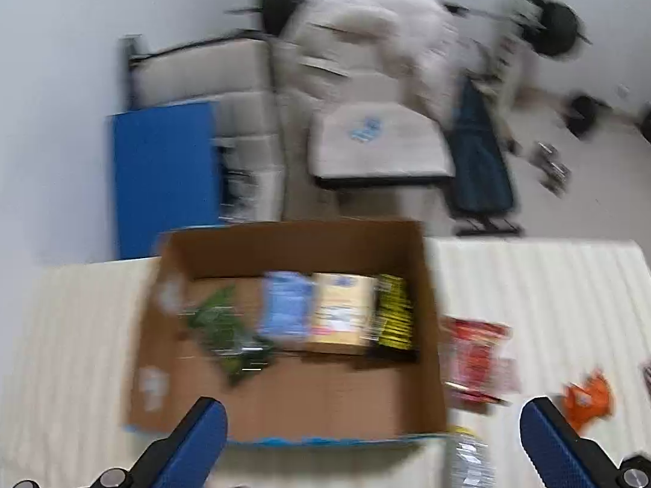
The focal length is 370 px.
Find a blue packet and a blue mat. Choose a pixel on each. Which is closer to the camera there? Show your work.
Blue packet: at (285, 305), depth ≈ 44.4 cm
Blue mat: at (165, 185), depth ≈ 78.3 cm
Comparison: 44.4 < 78.3
Closer: blue packet
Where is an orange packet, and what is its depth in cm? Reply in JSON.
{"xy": [586, 399], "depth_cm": 40.7}
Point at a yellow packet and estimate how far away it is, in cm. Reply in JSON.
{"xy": [342, 311], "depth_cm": 43.2}
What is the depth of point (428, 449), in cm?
41.2
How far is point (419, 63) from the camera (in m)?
1.023
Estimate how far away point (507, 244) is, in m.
0.560
